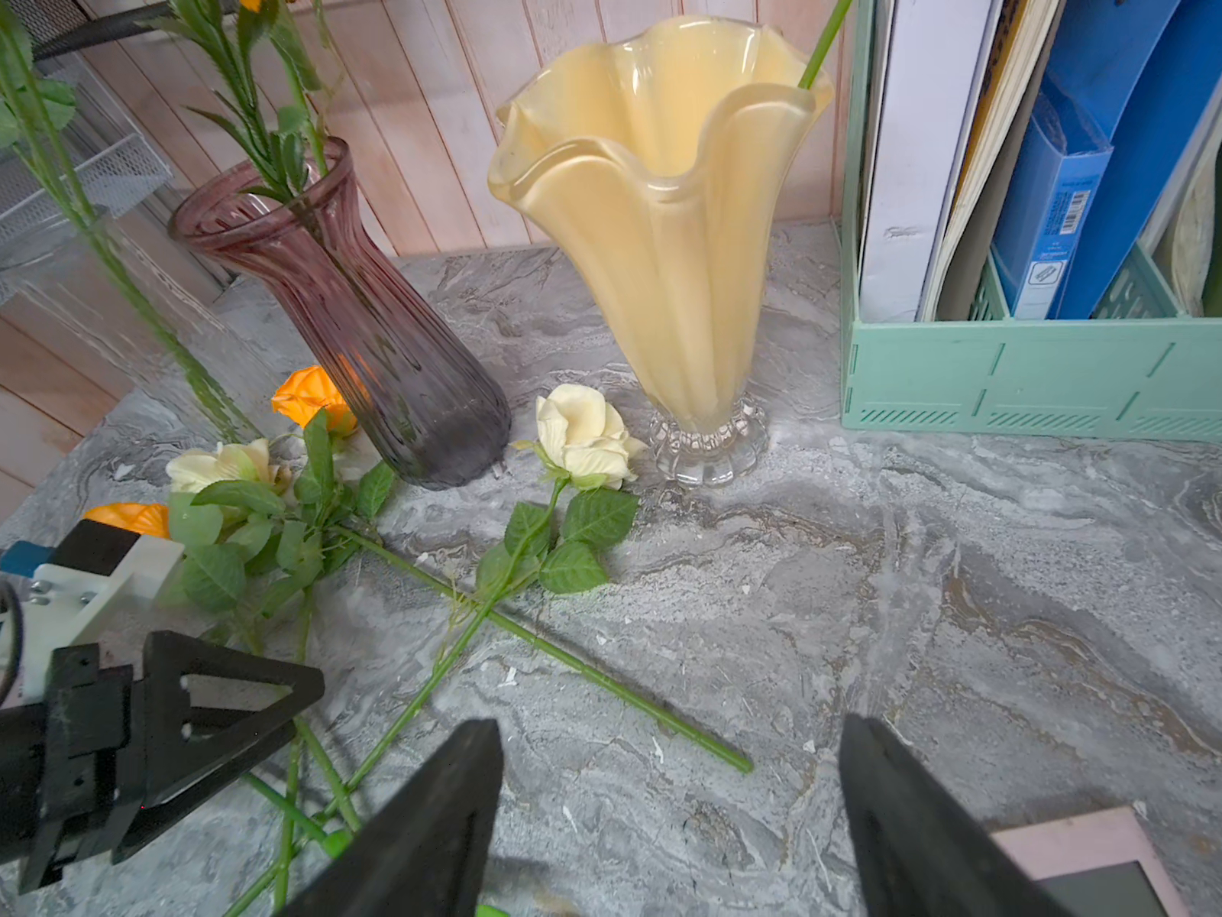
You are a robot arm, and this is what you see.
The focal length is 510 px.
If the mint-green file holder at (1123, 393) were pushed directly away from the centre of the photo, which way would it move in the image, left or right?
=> right
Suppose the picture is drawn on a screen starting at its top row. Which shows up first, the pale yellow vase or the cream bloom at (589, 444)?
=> the pale yellow vase
